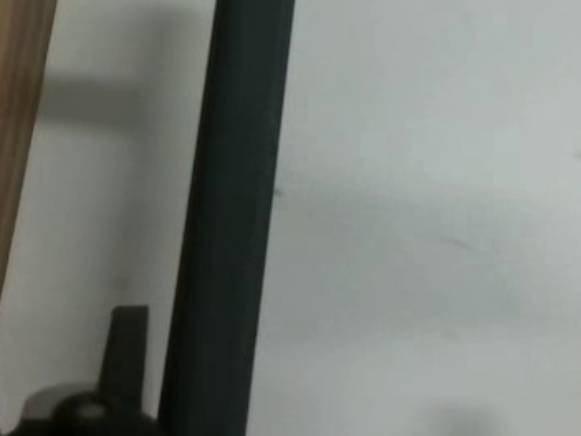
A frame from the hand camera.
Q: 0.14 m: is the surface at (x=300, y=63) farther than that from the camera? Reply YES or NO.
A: YES
